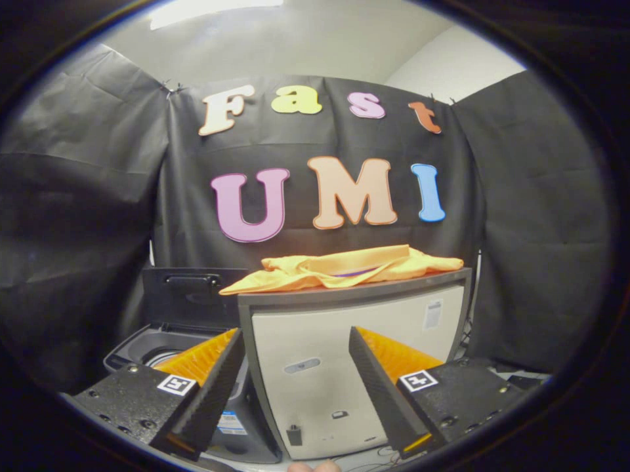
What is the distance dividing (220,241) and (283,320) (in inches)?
24.08

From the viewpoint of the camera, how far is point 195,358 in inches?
3.28

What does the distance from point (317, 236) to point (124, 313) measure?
29.80 inches

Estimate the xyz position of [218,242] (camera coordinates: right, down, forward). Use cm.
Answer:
(-36.8, 2.8, 76.3)

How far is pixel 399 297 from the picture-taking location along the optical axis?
11.05 inches

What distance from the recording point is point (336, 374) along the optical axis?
10.32 inches

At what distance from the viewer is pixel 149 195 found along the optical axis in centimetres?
63.1

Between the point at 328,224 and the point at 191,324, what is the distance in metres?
0.593

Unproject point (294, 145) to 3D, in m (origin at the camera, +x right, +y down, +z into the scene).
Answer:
(-0.074, -0.402, 0.758)

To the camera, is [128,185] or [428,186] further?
[428,186]

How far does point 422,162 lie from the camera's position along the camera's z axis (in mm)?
828

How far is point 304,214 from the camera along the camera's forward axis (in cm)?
76.5

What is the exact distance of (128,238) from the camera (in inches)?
20.73

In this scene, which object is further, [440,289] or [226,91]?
[226,91]

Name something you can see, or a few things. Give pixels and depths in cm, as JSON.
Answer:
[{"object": "clothes", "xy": [345, 267], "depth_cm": 29.6}, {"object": "pale cabinet", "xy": [335, 367], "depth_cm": 26.2}, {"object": "washing machine", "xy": [171, 344], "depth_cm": 45.9}]

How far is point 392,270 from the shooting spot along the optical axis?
29.3cm

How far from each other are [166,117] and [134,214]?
1.761ft

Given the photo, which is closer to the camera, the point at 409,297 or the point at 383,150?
the point at 409,297
